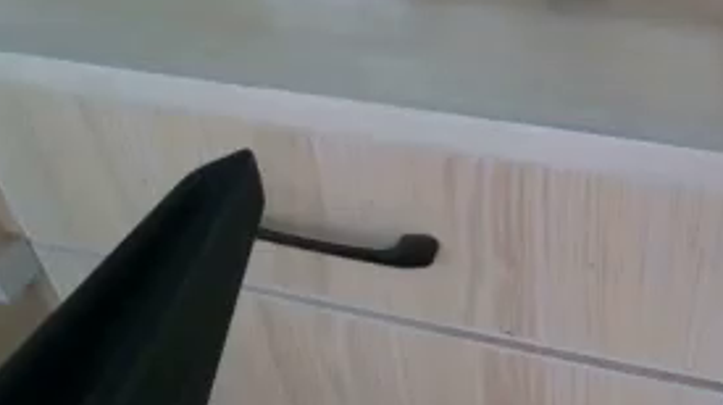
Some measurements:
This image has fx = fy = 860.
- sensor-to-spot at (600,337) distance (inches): 17
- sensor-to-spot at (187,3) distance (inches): 20
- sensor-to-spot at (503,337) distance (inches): 19
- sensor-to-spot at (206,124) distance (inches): 18
